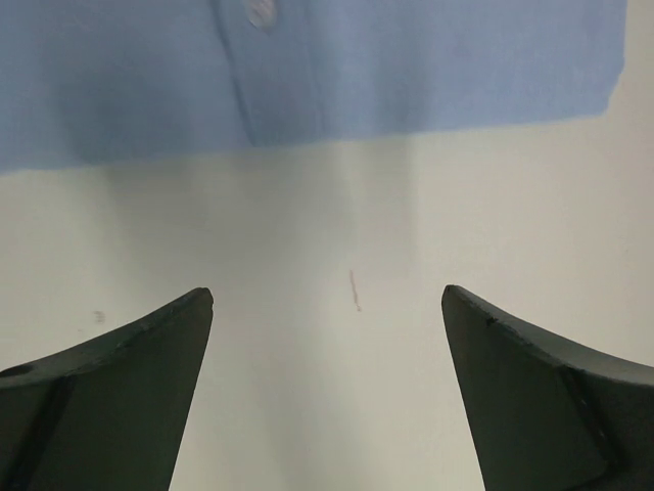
> Give me the depth of pixel (x=25, y=219). Measure in m. Tell me briefly.
The camera sees pixel (x=25, y=219) at a depth of 0.188 m.
> How much is the distance from pixel (x=588, y=281) to pixel (x=54, y=434)? Measure in m. Tell me briefly.
The 3D distance between pixel (x=588, y=281) and pixel (x=54, y=434) comes to 0.241 m.
> Depth reading at pixel (x=600, y=270)? Measure in m. Tell me briefly.
The depth of pixel (x=600, y=270) is 0.215 m.
> So how far away from us is pixel (x=54, y=434) in this picture? Measure in m. Tell me briefly.
The image puts pixel (x=54, y=434) at a depth of 0.064 m.
> Where along the depth axis is pixel (x=588, y=281), counting from the camera? Measure in m. Use a full sentence.
Relative to the camera, pixel (x=588, y=281) sits at a depth of 0.217 m.
> Find the depth of pixel (x=394, y=201). Measure in m. Tell me briefly.
Pixel (x=394, y=201) sits 0.195 m from the camera.
> Assess if pixel (x=626, y=122) is at a larger distance from the camera than pixel (x=597, y=330).
no
> Any idea how far pixel (x=626, y=122) is from pixel (x=25, y=219)? Measure in m. Use a full sentence.
The real-world distance between pixel (x=626, y=122) and pixel (x=25, y=219) is approximately 0.291 m.
